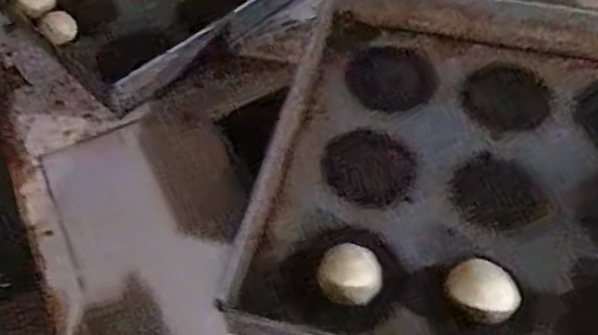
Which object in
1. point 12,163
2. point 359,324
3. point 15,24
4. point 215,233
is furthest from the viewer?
point 15,24

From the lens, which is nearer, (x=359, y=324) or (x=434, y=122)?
(x=359, y=324)

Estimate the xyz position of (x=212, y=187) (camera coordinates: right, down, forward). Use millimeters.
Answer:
(-91, 21, 696)

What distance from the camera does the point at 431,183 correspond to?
624 mm

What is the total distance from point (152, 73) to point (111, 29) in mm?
191

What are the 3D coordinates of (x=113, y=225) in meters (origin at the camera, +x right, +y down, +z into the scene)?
(-0.193, 0.061, 0.684)

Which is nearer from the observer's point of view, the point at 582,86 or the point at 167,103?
the point at 582,86

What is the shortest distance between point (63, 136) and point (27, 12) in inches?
9.03

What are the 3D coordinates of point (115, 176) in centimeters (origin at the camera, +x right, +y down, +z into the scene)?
(-20.0, 1.0, 72.0)

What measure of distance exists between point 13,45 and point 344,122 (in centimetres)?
46.1

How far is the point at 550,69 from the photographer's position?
0.686 metres

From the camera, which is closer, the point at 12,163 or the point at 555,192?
the point at 555,192

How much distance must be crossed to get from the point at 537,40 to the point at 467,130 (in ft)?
0.440

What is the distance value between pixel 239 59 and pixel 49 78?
0.780ft

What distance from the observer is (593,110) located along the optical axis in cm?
65.1

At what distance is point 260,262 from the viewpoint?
0.558 metres

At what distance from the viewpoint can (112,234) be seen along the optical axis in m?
0.678

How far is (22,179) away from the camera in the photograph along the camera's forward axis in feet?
2.341

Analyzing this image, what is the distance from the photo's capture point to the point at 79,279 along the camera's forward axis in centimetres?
65.2

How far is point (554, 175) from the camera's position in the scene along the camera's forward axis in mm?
618

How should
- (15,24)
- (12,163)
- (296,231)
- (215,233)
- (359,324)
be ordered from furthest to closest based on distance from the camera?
(15,24) → (12,163) → (215,233) → (296,231) → (359,324)

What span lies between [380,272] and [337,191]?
0.094 meters

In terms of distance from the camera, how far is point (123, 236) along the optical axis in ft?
2.220
